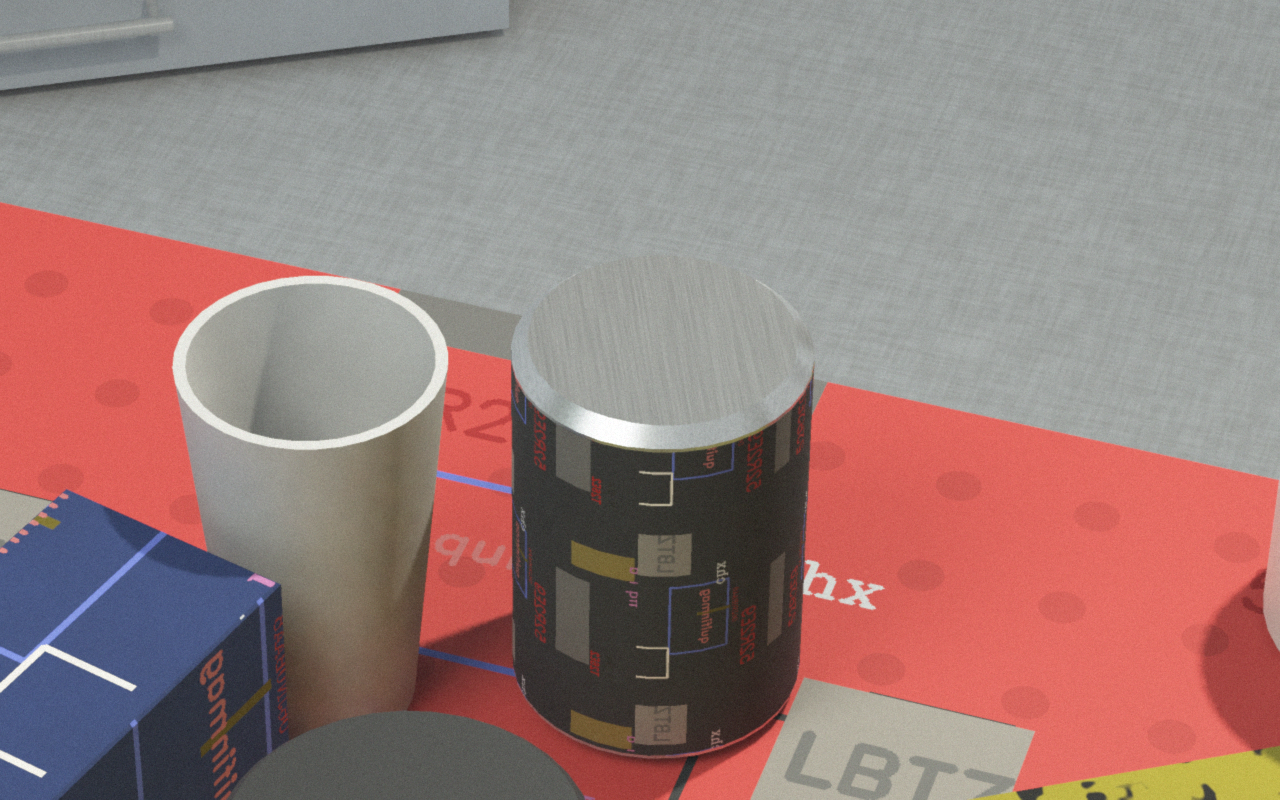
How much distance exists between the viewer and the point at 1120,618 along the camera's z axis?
1.185 m

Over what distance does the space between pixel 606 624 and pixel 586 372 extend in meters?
0.066

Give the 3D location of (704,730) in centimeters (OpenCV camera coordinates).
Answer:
(1.6, 8.3, 113.3)

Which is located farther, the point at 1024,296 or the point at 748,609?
the point at 1024,296

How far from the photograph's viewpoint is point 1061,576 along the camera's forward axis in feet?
3.929

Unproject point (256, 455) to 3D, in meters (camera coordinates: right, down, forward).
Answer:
(-0.091, 0.013, 1.072)

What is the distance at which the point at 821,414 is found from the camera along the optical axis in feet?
4.095

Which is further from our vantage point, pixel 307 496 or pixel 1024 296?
pixel 1024 296

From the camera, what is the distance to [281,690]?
3.603ft

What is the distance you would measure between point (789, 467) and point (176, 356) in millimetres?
151

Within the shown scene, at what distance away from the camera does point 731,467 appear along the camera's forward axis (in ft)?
3.543

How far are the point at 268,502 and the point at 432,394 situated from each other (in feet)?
0.154

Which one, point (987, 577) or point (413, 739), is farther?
point (987, 577)

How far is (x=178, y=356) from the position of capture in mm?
1093

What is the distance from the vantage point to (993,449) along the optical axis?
1237 millimetres

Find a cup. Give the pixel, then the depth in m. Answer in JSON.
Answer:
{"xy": [323, 493], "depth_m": 1.078}

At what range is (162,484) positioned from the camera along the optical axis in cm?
122.1

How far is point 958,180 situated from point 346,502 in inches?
70.77
